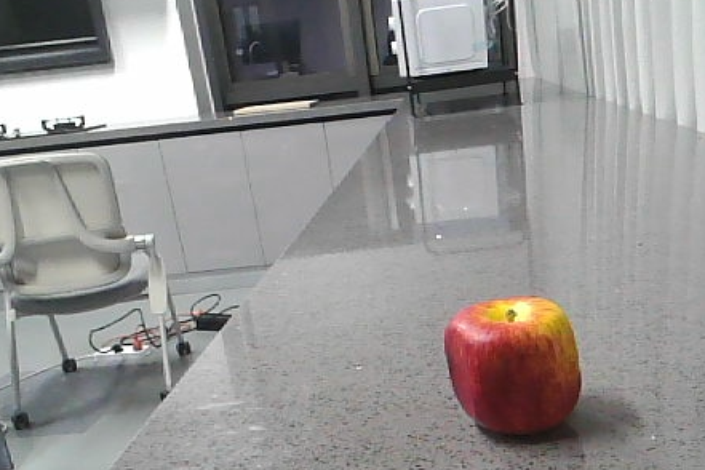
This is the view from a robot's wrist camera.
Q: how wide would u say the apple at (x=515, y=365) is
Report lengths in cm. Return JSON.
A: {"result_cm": 6.5}
